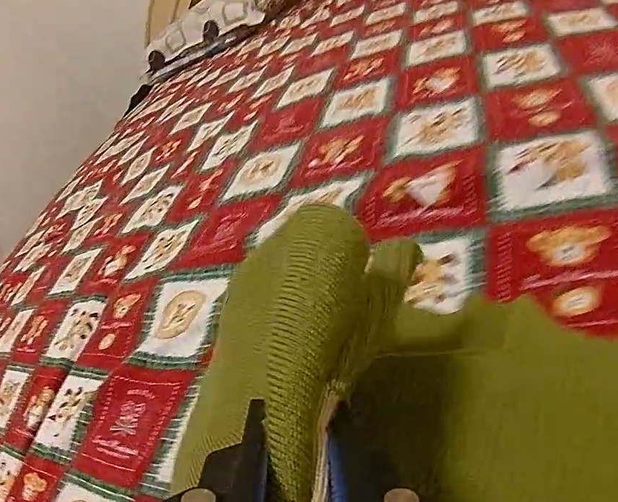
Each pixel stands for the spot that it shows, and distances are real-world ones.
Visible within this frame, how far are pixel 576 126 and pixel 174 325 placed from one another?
342 millimetres

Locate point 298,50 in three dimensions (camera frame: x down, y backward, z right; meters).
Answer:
(-0.377, -0.780, -0.016)

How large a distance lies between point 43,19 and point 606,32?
214.8 centimetres

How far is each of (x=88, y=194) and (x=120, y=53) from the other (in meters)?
1.215

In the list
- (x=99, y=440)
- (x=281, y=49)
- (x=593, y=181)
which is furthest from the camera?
(x=281, y=49)

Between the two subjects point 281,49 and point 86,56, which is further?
point 86,56

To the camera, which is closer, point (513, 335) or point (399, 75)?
point (513, 335)

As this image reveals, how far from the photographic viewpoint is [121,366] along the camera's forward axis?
0.327 metres

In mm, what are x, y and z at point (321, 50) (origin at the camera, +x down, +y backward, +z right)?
(-339, -702, 23)

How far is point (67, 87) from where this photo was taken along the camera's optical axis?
1.744 meters

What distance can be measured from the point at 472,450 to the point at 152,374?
0.784 feet

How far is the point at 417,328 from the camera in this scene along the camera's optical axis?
22.4 cm

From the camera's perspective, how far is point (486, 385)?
17.7 cm

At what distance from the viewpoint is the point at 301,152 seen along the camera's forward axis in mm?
446

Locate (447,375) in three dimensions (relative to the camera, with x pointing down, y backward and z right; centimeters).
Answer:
(5.5, -18.9, 6.3)

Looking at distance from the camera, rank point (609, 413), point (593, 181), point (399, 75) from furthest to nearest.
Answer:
1. point (399, 75)
2. point (593, 181)
3. point (609, 413)

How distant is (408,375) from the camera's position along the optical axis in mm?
197

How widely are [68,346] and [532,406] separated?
1.397 feet

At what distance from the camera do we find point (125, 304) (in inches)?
15.67

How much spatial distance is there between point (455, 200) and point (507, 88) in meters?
0.161

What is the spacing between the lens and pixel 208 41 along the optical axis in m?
1.208

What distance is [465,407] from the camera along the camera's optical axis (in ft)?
0.571

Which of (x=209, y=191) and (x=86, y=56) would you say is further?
(x=86, y=56)
